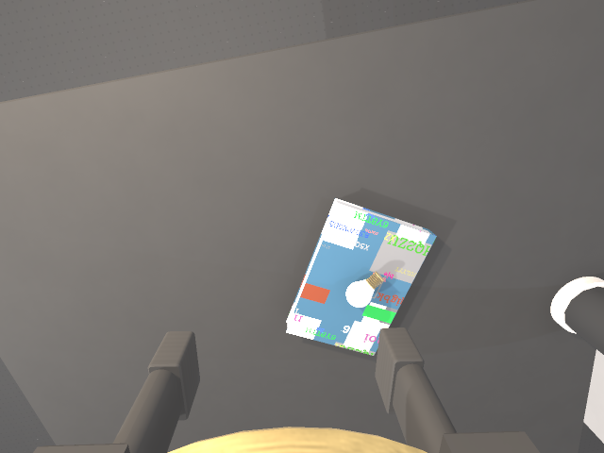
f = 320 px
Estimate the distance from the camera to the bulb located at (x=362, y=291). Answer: The bulb located at (x=362, y=291) sits about 41.2 cm away.
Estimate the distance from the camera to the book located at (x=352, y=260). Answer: The book located at (x=352, y=260) sits about 42.9 cm away.
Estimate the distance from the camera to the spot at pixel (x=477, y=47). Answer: The spot at pixel (x=477, y=47) sits about 36.9 cm away.
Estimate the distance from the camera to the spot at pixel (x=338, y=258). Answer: The spot at pixel (x=338, y=258) sits about 42.7 cm away.
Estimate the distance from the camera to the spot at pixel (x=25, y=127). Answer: The spot at pixel (x=25, y=127) sits about 38.2 cm away.
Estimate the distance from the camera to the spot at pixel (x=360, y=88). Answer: The spot at pixel (x=360, y=88) sits about 38.0 cm away.
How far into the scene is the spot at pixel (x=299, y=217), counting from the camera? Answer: 43.2 cm.
